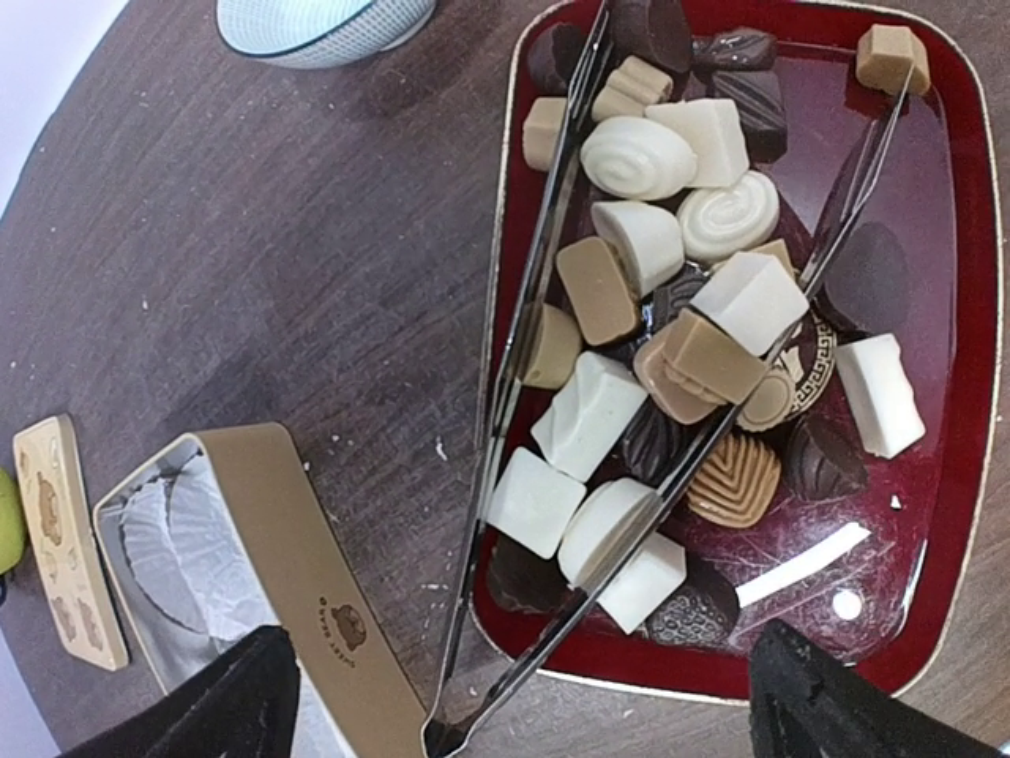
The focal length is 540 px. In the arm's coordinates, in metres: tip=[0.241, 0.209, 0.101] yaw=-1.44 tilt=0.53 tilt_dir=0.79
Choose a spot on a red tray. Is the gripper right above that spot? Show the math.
Red tray: pixel (935, 198)
Where the gripper would land: (594, 554)
Error right in the image ≈ 0.120 m
Error up in the image ≈ 0.113 m
Image right, in the arm's axes = (cos(yaw), sin(yaw)) = (cos(-1.44), sin(-1.44)) = (0.130, -0.991)
Image up, in the arm's axes = (-sin(yaw), cos(yaw)) = (0.991, 0.130)
Move = error right × image right + error up × image up = 0.120 × (0.130, -0.991) + 0.113 × (0.991, 0.130) = (0.128, -0.104) m
Goal = tip + move = (0.241, 0.209) + (0.128, -0.104) = (0.369, 0.105) m
Length of the move = √(0.128² + (-0.104)²) = 0.165 m
Lined up (within 0.02 m)? 0.165 ≥ 0.02, so no
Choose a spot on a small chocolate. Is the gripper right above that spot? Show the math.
Small chocolate: pixel (826, 469)
Where the gripper would land: (594, 554)
Error right in the image ≈ 0.067 m
Error up in the image ≈ 0.027 m
Image right, in the arm's axes = (cos(yaw), sin(yaw)) = (cos(-1.44), sin(-1.44)) = (0.130, -0.991)
Image up, in the arm's axes = (-sin(yaw), cos(yaw)) = (0.991, 0.130)
Move = error right × image right + error up × image up = 0.067 × (0.130, -0.991) + 0.027 × (0.991, 0.130) = (0.035, -0.063) m
Goal = tip + move = (0.241, 0.209) + (0.035, -0.063) = (0.276, 0.146) m
Length of the move = √(0.035² + (-0.063)²) = 0.072 m
Lined up (within 0.02 m)? 0.072 ≥ 0.02, so no
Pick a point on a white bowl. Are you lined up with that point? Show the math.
White bowl: pixel (281, 32)
Where the gripper would land: (594, 554)
Error right in the image ≈ -0.121 m
Error up in the image ≈ 0.201 m
Image right, in the arm's axes = (cos(yaw), sin(yaw)) = (cos(-1.44), sin(-1.44)) = (0.130, -0.991)
Image up, in the arm's axes = (-sin(yaw), cos(yaw)) = (0.991, 0.130)
Move = error right × image right + error up × image up = -0.121 × (0.130, -0.991) + 0.201 × (0.991, 0.130) = (0.183, 0.146) m
Goal = tip + move = (0.241, 0.209) + (0.183, 0.146) = (0.424, 0.355) m
Length of the move = √(0.183² + 0.146²) = 0.234 m
Lined up (within 0.02 m)? 0.234 ≥ 0.02, so no
